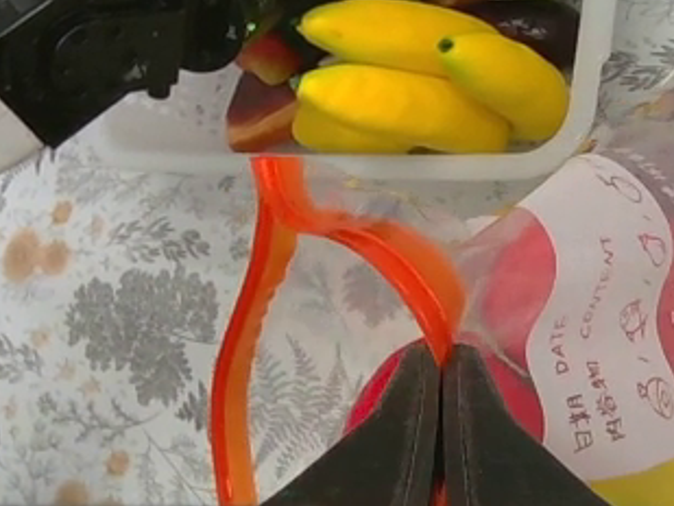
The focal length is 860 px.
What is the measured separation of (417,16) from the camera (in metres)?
0.419

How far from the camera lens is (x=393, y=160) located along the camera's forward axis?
462mm

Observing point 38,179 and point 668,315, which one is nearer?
point 668,315

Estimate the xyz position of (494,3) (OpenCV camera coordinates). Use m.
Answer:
(0.094, -0.150, 0.507)

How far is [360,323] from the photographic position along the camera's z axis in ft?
1.900

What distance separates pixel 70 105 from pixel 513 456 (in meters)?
0.305

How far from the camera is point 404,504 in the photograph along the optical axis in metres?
0.081

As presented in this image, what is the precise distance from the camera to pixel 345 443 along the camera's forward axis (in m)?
0.099

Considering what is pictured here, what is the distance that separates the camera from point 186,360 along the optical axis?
65.2 cm

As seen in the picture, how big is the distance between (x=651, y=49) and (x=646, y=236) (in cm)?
34.9

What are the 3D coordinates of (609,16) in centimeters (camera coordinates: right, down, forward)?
(13.8, -12.0, 42.0)

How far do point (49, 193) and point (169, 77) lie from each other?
0.427 metres

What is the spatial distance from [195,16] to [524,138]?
0.182 metres

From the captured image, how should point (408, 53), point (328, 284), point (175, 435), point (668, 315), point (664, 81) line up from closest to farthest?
point (668, 315) → point (408, 53) → point (664, 81) → point (328, 284) → point (175, 435)

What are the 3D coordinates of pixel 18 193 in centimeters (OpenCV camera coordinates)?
(-27.6, -5.3, 79.2)

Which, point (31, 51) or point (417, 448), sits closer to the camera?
point (417, 448)

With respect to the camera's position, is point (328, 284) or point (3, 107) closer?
point (3, 107)

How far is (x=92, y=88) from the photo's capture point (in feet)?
1.178

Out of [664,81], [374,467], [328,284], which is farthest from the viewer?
[328,284]

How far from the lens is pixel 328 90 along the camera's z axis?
403 mm

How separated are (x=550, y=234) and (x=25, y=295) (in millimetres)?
646

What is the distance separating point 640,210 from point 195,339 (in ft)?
1.598

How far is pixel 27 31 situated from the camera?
32.9 centimetres
